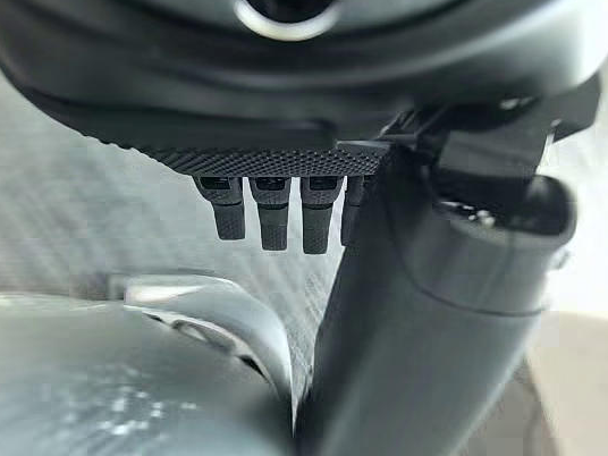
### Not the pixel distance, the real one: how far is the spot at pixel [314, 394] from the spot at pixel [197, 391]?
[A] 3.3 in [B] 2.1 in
[B]

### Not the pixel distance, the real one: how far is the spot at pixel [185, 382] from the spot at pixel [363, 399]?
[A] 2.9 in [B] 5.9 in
[A]

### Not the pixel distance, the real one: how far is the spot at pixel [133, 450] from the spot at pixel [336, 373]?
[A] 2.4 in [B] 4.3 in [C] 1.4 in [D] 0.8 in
[A]

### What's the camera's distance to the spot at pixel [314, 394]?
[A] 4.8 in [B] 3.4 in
[B]

